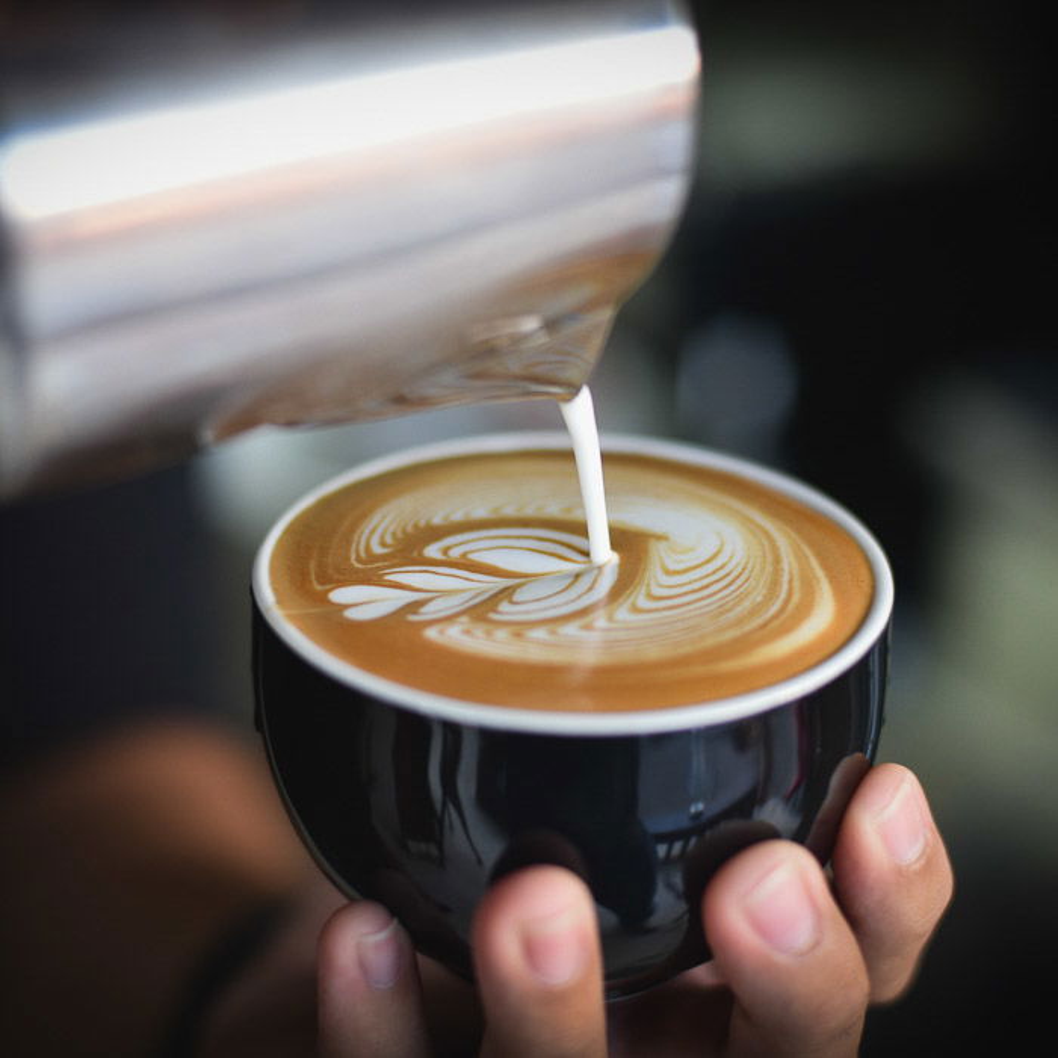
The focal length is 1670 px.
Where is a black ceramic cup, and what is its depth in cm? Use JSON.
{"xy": [563, 771], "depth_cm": 24.5}
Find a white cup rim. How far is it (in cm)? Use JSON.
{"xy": [561, 717], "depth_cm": 24.3}
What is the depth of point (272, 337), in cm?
20.2
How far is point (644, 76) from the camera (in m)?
0.213
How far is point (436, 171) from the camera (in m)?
0.202
